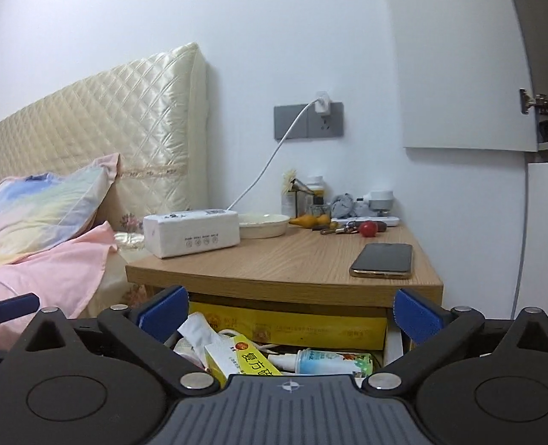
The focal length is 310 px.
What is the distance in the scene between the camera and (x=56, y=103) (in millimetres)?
854

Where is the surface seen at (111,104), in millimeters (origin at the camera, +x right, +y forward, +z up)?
(-460, 767, 324)

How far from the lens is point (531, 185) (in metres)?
0.575

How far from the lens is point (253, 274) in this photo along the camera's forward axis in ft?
1.200

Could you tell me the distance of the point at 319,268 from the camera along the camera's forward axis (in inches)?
15.05

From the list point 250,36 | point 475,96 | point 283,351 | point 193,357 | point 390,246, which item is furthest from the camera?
point 250,36

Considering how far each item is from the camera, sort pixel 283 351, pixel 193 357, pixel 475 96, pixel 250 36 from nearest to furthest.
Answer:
1. pixel 193 357
2. pixel 283 351
3. pixel 475 96
4. pixel 250 36

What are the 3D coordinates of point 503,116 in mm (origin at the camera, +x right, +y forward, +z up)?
(535, 574, 245)

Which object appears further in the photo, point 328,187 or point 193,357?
point 328,187

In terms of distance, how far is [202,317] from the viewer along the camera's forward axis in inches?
15.84

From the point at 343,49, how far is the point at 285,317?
2.109ft

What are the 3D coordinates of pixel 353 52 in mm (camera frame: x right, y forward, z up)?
(192, 687, 417)

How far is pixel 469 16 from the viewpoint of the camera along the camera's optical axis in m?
0.549

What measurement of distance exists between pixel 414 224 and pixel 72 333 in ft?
2.456

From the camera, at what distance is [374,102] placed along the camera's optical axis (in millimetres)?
694

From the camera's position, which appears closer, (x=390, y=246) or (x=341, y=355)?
(x=341, y=355)

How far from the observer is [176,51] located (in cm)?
73.5

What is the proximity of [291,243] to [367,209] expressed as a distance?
10.00 inches

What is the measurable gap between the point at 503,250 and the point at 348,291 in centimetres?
58.7

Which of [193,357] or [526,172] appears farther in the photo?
[526,172]

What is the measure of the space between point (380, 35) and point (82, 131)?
871 millimetres

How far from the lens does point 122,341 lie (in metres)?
0.071

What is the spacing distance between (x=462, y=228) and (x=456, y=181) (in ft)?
0.383
